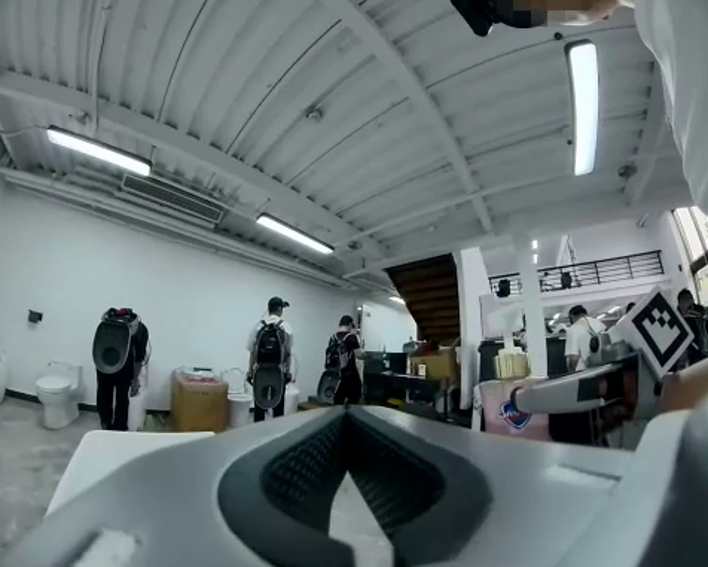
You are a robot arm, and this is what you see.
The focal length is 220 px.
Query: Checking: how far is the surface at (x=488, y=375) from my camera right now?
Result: 2.62 meters
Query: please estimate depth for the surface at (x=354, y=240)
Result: 3.23 meters
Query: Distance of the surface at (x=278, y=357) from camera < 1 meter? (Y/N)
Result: N
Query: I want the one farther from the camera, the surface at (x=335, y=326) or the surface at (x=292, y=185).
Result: The surface at (x=335, y=326)
